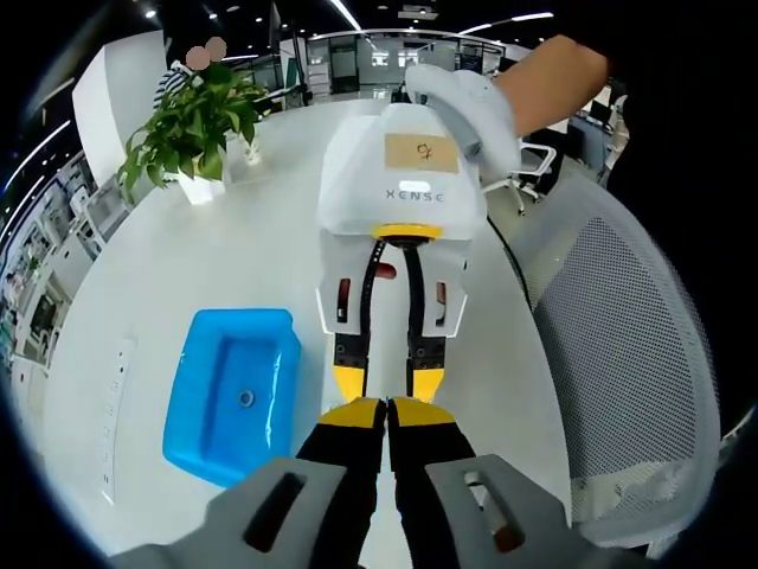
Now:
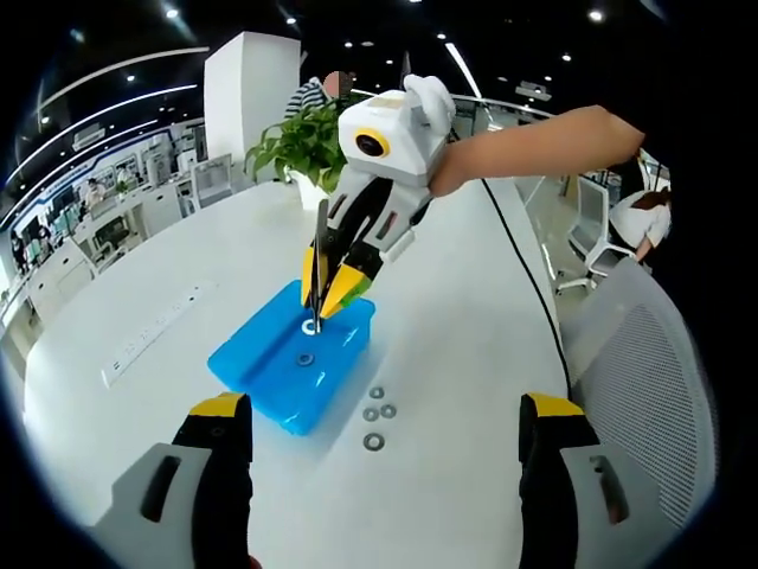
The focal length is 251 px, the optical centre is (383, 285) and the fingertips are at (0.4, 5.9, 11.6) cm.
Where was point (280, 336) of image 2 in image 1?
[212, 382]
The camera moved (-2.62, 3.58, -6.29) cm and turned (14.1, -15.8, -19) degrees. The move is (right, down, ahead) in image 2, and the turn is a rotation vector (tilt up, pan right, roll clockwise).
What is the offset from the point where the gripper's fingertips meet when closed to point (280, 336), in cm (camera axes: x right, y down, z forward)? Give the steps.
In image 1: (212, 382)
Lens distortion: large, but it has little effect on this depth
Corrected for the turn = (212, 382) rotated by (-14.1, 15.8, 19) degrees = (258, 389)
Shift in y = 389 − 336 = 53 px
Pixels from centre = 389 − 285 = 104 px
Depth = (focal length × move down − pixels from centre × move ahead) / shift = (251 × 3.58 − 104 × (-6.29)) / 53 = (898.58 − (-654.16)) / 53 = 1552.74 / 53 = 29.3 cm
Right of the camera ≈ -13.0 cm
Down from the camera ≈ 6.3 cm
From the fingertips = (right, down, depth) − fingertips = (-13.0, 6.3, 29.3) − (0.4, 5.9, 11.6) = (-13.4, 0.4, 17.7) cm
Would closing now pinch that exact spot? no
